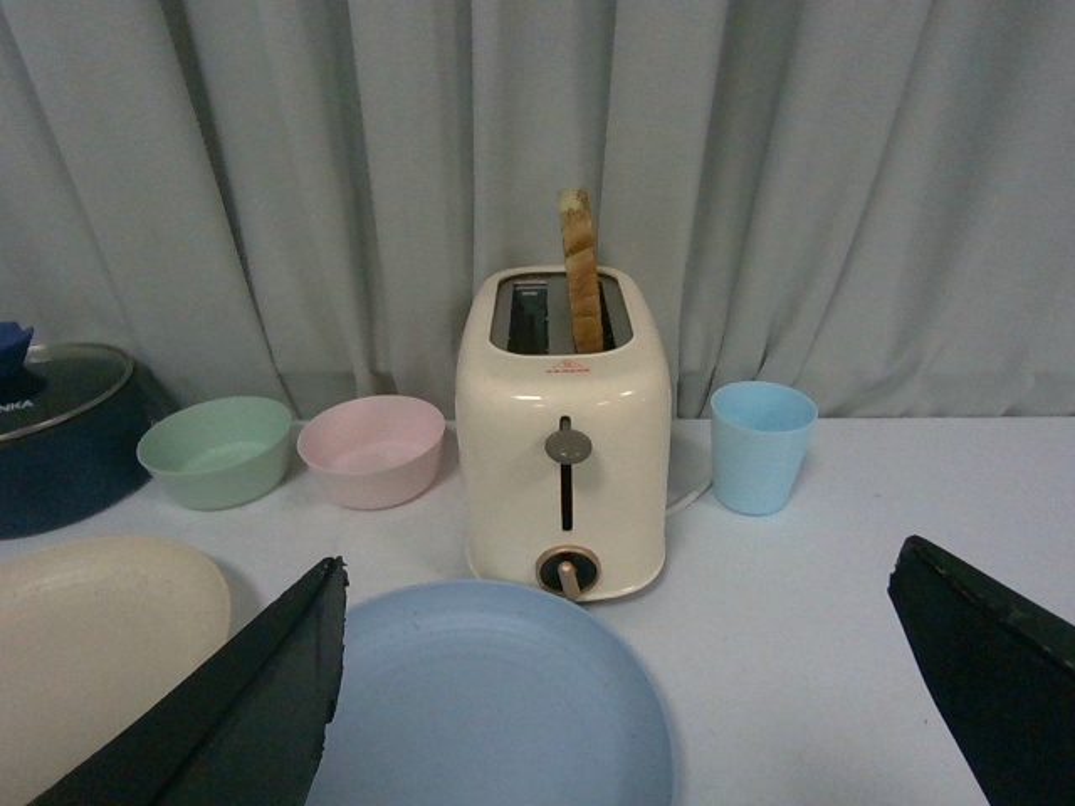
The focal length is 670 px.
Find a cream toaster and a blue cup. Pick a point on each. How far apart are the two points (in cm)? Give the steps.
Cream toaster: pixel (565, 429), depth ≈ 35.3 cm
Blue cup: pixel (744, 469), depth ≈ 48.9 cm
Offset in the image plane ≈ 14.1 cm
Depth offset = 48.9 − 35.3 = 13.6 cm
Distance = √(offset in the image plane² + depth offset²) = √(14.1² + 13.6²) = 19.6 cm
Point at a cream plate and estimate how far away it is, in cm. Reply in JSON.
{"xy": [110, 620], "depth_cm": 42.4}
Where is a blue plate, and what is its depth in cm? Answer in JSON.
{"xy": [487, 692], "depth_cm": 37.3}
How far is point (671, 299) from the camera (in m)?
0.536
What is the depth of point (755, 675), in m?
0.387
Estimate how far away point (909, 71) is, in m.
0.446
